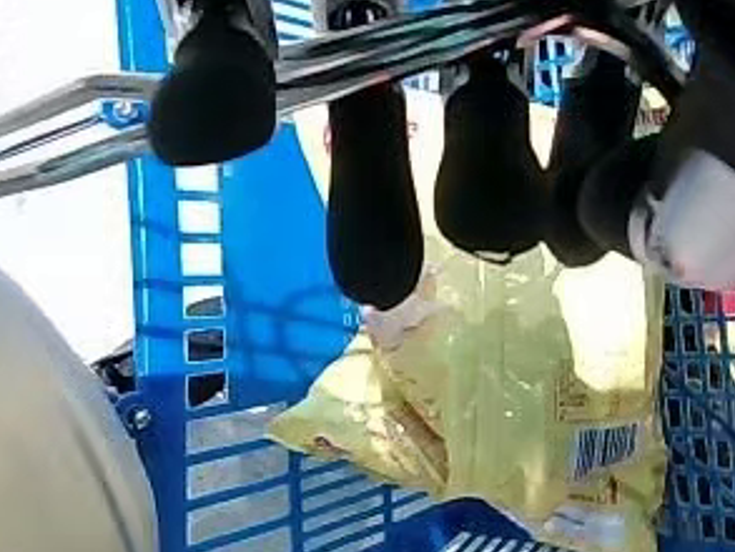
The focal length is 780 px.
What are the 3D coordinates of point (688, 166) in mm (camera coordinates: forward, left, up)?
(90, -37, 13)

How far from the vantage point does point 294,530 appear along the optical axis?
0.38 meters

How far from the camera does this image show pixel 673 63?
0.433ft

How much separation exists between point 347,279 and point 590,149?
0.167 feet

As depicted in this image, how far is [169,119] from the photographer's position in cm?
10.7

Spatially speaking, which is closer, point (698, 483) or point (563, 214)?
point (563, 214)

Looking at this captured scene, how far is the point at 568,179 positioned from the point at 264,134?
0.06 m

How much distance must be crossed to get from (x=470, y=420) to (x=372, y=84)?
0.24 meters

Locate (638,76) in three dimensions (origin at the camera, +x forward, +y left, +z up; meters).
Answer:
(0.137, -0.047, 0.035)

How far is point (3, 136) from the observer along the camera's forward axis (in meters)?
0.18

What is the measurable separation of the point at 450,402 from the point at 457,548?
0.12m

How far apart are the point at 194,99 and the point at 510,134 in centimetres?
5.7

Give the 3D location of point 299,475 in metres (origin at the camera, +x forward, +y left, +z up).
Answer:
(0.385, 0.033, -0.097)

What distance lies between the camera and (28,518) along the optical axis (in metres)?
0.15

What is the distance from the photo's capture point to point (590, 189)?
0.386 feet

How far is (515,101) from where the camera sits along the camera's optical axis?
138 millimetres

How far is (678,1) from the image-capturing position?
0.228 feet

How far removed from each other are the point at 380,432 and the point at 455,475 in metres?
0.04

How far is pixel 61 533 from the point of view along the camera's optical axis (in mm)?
157

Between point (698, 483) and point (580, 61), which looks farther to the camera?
point (698, 483)
